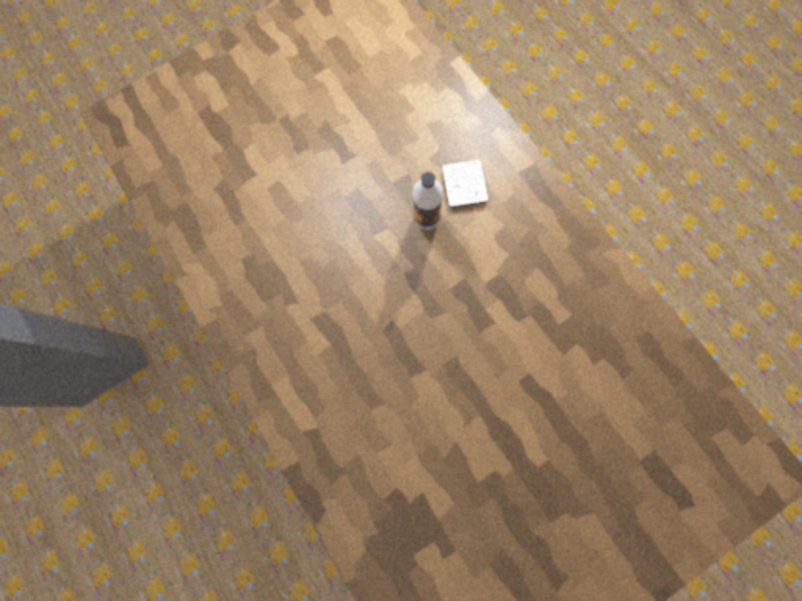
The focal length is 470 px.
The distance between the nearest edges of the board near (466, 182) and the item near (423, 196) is 3 cm.
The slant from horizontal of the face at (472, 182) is 1°.
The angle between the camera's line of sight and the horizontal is 76°.
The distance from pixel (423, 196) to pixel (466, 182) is 19 cm.
